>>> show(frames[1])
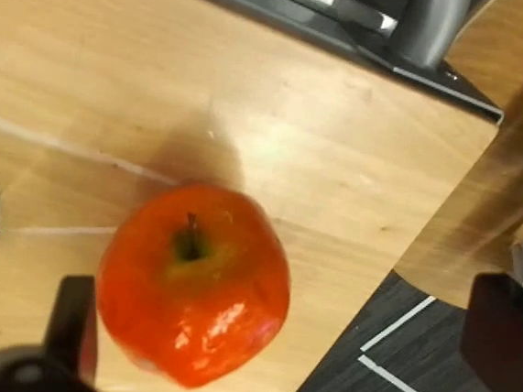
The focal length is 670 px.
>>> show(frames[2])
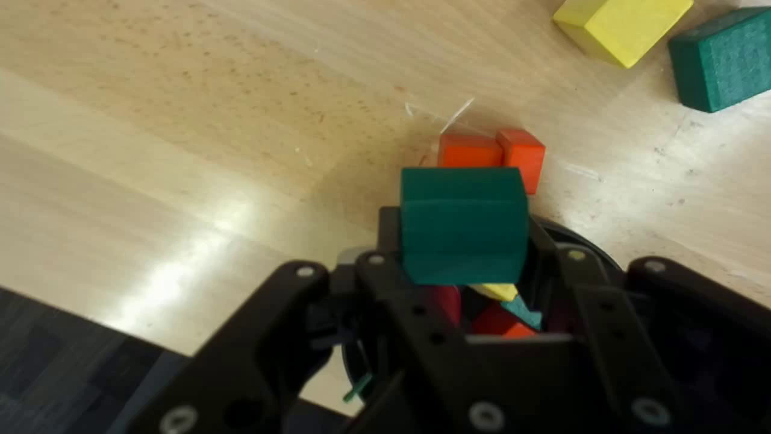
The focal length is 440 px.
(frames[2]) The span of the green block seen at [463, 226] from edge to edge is 4.3 centimeters.
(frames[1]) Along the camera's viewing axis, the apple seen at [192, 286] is 24.2 centimeters out.
